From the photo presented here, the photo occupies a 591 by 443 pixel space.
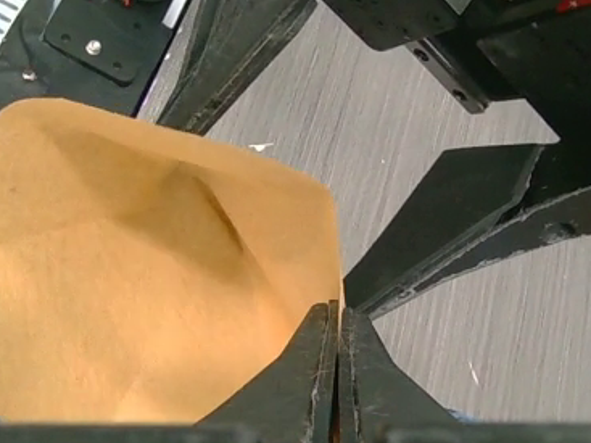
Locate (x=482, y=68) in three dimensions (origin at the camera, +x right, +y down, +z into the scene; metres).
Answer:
(0.061, -0.049, 0.201)

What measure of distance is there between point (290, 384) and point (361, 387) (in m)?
0.01

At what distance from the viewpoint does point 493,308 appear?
619mm

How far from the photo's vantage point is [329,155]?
575 mm

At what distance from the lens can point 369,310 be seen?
7.83 inches

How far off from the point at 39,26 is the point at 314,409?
0.47 m

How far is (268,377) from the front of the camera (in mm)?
99

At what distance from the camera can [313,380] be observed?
96mm

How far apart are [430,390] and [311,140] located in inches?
9.88

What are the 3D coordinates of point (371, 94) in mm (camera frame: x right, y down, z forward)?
(74, -123, 614)

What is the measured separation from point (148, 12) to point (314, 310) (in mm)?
445

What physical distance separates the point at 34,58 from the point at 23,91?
27 millimetres

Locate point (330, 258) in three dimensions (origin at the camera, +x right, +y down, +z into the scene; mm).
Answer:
(8, 8, 138)

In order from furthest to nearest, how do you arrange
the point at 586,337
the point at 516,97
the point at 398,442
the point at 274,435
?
the point at 586,337, the point at 516,97, the point at 274,435, the point at 398,442

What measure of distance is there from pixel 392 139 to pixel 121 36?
259 millimetres

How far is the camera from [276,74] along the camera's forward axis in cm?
57.1

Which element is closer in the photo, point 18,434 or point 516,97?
point 18,434

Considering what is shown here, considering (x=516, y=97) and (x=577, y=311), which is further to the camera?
(x=577, y=311)

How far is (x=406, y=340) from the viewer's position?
0.56 meters

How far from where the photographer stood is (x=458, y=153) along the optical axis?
21.7cm

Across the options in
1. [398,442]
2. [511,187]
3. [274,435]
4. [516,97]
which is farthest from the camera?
[516,97]

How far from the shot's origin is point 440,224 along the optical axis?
0.19 meters
